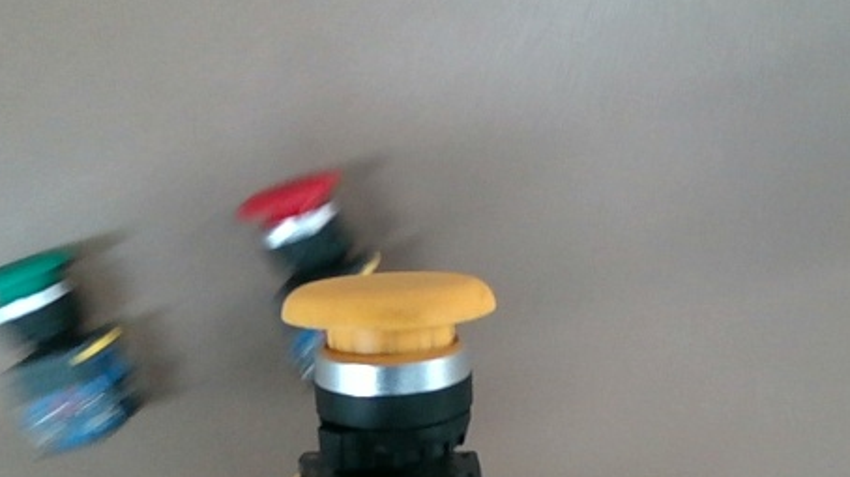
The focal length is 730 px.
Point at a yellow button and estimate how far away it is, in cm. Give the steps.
Position in the image: (384, 315)
Opposite edges: (283, 314), (485, 314)
Span in the image = 485 - 283 = 202 px
Real span ~ 4.0 cm
Distance from the camera = focal length * real span / span in the image = 730 * 4.0 / 202 = 14.5 cm
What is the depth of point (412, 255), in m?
0.311
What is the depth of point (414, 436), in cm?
13.5
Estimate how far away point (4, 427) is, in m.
0.337
